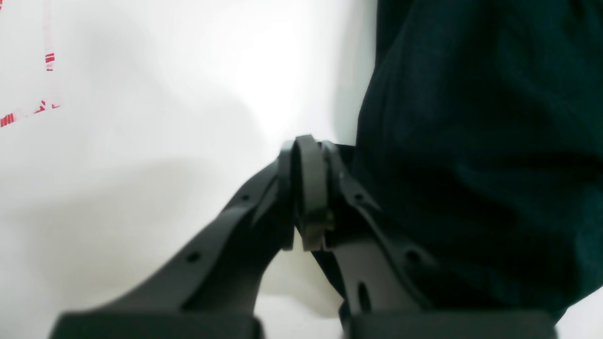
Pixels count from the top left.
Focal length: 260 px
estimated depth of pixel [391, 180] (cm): 15
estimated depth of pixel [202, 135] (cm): 19
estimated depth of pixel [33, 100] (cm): 21
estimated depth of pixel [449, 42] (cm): 13
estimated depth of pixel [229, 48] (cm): 19
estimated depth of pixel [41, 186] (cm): 21
